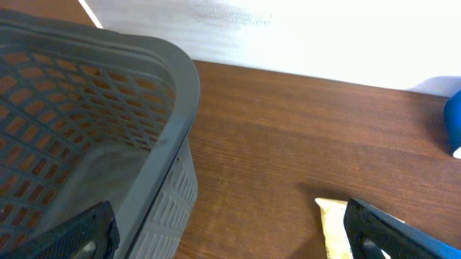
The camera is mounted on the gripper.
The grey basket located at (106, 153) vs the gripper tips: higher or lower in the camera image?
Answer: In the camera image, the grey basket located at (106, 153) appears higher than the gripper tips.
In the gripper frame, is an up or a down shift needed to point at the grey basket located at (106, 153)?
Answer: Go down.
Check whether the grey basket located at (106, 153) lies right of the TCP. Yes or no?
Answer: No
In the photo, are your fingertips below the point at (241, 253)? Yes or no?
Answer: No.
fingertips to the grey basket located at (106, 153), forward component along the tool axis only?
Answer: The grey basket located at (106, 153): 30.0cm.
